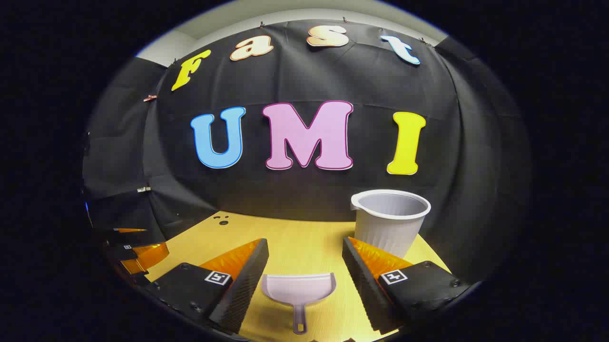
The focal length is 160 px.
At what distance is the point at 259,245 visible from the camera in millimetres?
125

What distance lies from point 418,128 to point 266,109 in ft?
2.203

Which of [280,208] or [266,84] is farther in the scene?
[280,208]

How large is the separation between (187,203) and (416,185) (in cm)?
122.4

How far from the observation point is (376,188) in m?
0.617

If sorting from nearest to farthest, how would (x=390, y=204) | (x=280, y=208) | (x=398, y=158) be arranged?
(x=390, y=204)
(x=398, y=158)
(x=280, y=208)

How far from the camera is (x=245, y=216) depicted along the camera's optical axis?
0.766 m

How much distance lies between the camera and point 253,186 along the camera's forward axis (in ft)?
2.271

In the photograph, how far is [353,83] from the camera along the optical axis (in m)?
0.498

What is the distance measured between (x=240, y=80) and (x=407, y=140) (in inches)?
32.12

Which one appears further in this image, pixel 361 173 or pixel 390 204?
pixel 361 173

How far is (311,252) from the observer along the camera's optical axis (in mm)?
484

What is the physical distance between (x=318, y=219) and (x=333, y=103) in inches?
23.35

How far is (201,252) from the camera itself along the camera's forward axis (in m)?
0.401

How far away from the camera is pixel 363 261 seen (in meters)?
0.093

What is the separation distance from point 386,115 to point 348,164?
0.958 ft

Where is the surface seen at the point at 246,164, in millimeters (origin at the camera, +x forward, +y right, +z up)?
(657, -269, 54)

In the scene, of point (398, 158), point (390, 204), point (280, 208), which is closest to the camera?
point (390, 204)

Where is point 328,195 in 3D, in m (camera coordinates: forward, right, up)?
(0.660, 0.101, -0.102)

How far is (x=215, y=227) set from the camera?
603 millimetres

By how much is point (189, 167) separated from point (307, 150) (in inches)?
25.54

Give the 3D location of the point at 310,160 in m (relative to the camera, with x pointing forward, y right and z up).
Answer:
(0.617, 0.024, 0.068)

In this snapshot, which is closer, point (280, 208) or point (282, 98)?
point (282, 98)
